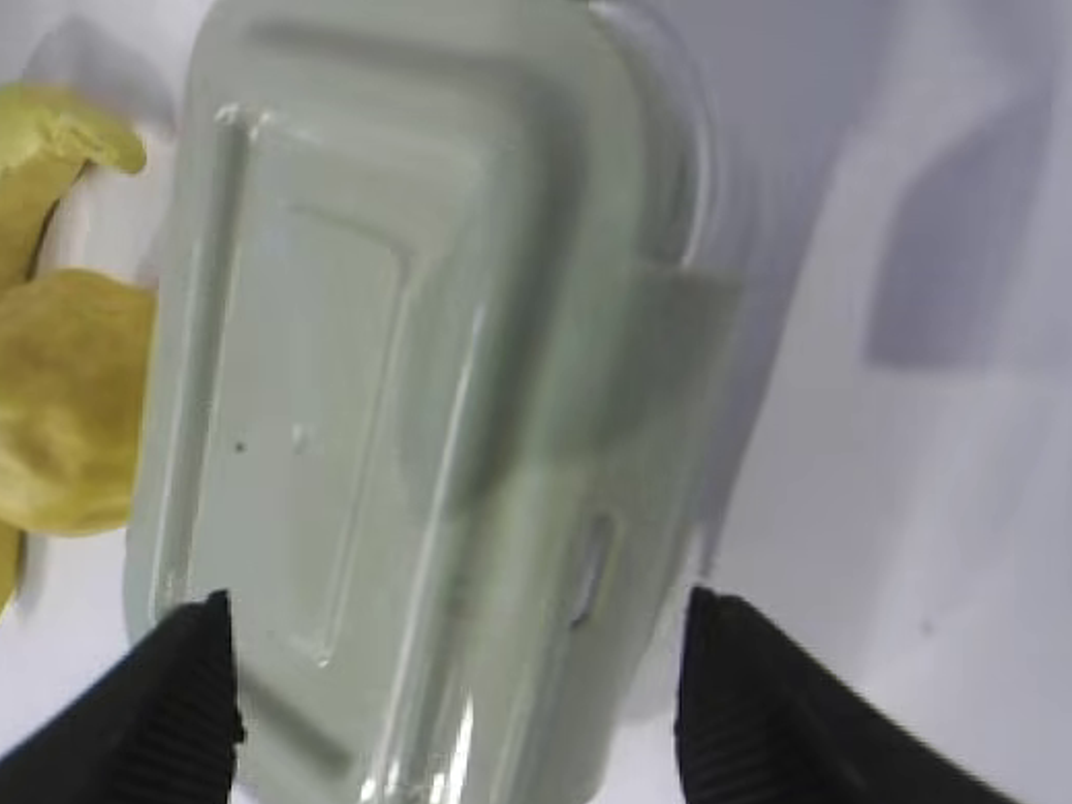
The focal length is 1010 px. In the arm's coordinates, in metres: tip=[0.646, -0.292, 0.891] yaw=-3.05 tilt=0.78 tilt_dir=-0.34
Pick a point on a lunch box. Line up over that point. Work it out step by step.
Lunch box: pixel (414, 364)
Spot straight below the gripper: (567, 617)
Error right in the picture ≈ -0.023 m
Error up in the picture ≈ 0.034 m
Picture right, in the arm's axes = (cos(yaw), sin(yaw)) = (cos(-3.05), sin(-3.05)) = (-0.996, -0.091)
Picture up, in the arm's axes = (-sin(yaw), cos(yaw)) = (0.091, -0.996)
Move = error right × picture right + error up × picture up = -0.023 × (-0.996, -0.091) + 0.034 × (0.091, -0.996) = (0.026, -0.032) m
Target = tip + move = (0.646, -0.292) + (0.026, -0.032) = (0.672, -0.324) m
Distance to move = √(0.026² + (-0.032)²) = 0.041 m
Lined up already (within 0.02 m)? 0.041 ≥ 0.02, so no
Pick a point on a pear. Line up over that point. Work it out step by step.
Pear: pixel (5, 404)
Spot straight below the gripper: (567, 617)
Error right in the picture ≈ -0.155 m
Error up in the picture ≈ 0.021 m
Picture right, in the arm's axes = (cos(yaw), sin(yaw)) = (cos(-3.05), sin(-3.05)) = (-0.996, -0.091)
Picture up, in the arm's axes = (-sin(yaw), cos(yaw)) = (0.091, -0.996)
Move = error right × picture right + error up × picture up = -0.155 × (-0.996, -0.091) + 0.021 × (0.091, -0.996) = (0.156, -0.007) m
Target = tip + move = (0.646, -0.292) + (0.156, -0.007) = (0.802, -0.299) m
Distance to move = √(0.156² + (-0.007)²) = 0.156 m
Lined up already (within 0.02 m)? 0.156 ≥ 0.02, so no
